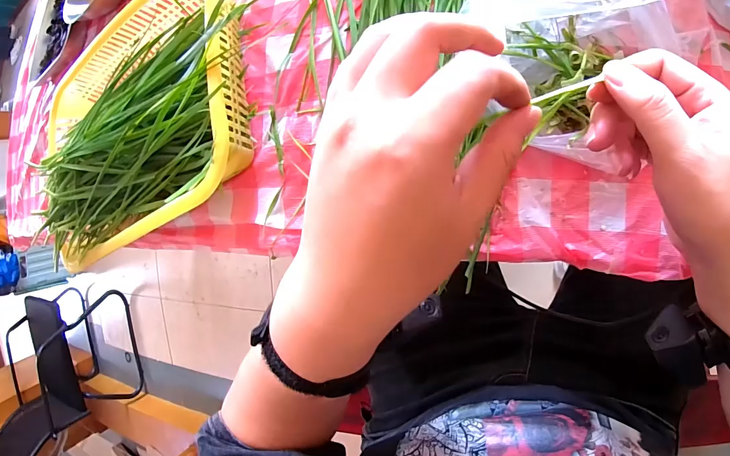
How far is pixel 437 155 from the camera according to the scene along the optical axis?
140 mm

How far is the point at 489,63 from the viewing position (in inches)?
5.50

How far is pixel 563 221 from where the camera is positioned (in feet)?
0.907

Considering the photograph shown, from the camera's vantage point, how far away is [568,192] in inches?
10.78

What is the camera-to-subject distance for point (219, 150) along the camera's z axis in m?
0.284

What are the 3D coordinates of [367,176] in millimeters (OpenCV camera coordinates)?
(1, -18, 144)

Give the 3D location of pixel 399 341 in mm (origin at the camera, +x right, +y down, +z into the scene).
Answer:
(40, 138, 479)

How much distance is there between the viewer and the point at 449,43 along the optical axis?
0.156 m

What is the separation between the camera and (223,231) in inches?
15.40

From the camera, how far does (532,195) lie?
0.922 feet

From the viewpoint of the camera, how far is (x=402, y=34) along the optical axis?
14.6 centimetres

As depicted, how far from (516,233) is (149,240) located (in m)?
0.427

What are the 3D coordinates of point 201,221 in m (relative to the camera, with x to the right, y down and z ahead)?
(-0.172, -0.010, 0.397)

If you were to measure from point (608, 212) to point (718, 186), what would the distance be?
0.469 ft
